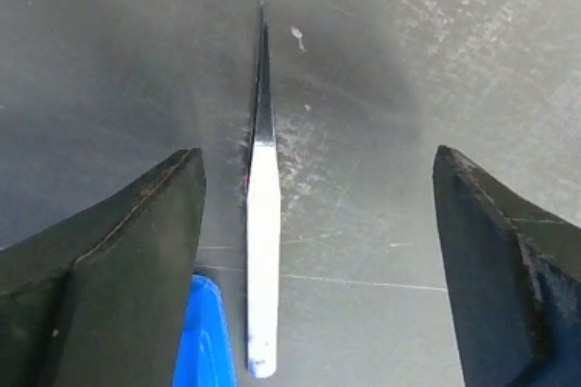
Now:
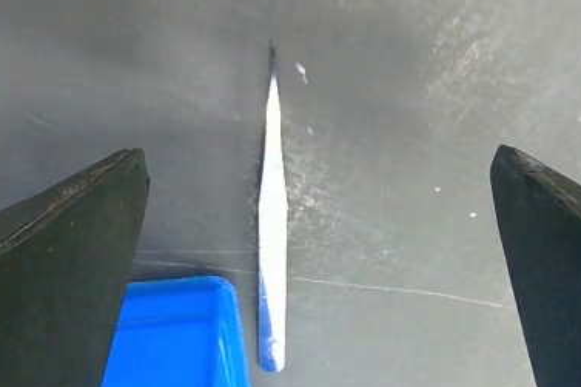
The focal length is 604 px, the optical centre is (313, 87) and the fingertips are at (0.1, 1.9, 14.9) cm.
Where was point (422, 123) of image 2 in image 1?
[440, 98]
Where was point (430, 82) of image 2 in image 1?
[452, 49]
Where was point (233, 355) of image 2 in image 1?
[217, 362]
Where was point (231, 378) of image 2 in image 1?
out of view
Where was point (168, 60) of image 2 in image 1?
[134, 22]
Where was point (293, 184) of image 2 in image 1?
[287, 169]
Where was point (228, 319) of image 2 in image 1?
[212, 323]
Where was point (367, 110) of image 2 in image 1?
[374, 83]
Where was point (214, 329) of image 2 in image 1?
[196, 334]
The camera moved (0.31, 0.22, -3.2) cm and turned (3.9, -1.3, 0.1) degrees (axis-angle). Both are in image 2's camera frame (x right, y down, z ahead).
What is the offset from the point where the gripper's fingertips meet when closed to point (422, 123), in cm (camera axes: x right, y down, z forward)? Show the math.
Match in image 1: (440, 98)
Lens distortion: small
With the camera's turn undone = (440, 98) rotated by (-3.9, 1.3, -0.1) degrees = (455, 139)
Parallax in x = 455 - 422 = 33 px
Pixels from centre = 455 - 313 = 142 px
Depth = (focal length · move right - pixels from centre · move ahead) / parallax = (604 · 0.31 - 142 · (-3.2)) / 33 = (187.24 - (-454.4)) / 33 = 641.64 / 33 = 19.4 cm
Right of the camera = (x - centre x) · depth / focal length = (422 - 313) · 19.4 / 604 = 3.5 cm
Down from the camera = (y - centre y) · depth / focal length = (123 - 87) · 19.4 / 604 = 1.2 cm
Offset = (right, down, depth) - fingertips = (3.5, 1.2, 19.4) - (0.1, 1.9, 14.9) = (3.4, -0.7, 4.5) cm
If I closed now, would that point be between the fingertips? no
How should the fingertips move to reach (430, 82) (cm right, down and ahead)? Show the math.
Match in image 1: (452, 49)
Lens distortion: small
With the camera's turn undone = (452, 49) rotated by (-3.9, 1.3, -0.1) degrees = (466, 90)
Parallax in x = 466 - 430 = 36 px
Pixels from centre = 466 - 313 = 153 px
Depth = (focal length · move right - pixels from centre · move ahead) / parallax = (604 · 0.31 - 153 · (-3.2)) / 36 = (187.24 - (-489.6)) / 36 = 676.84 / 36 = 18.8 cm
Right of the camera = (x - centre x) · depth / focal length = (430 - 313) · 18.8 / 604 = 3.6 cm
Down from the camera = (y - centre y) · depth / focal length = (82 - 87) · 18.8 / 604 = -0.2 cm
Offset = (right, down, depth) - fingertips = (3.6, -0.2, 18.8) - (0.1, 1.9, 14.9) = (3.5, -2.1, 3.9) cm
If I closed now, would that point be between the fingertips? no
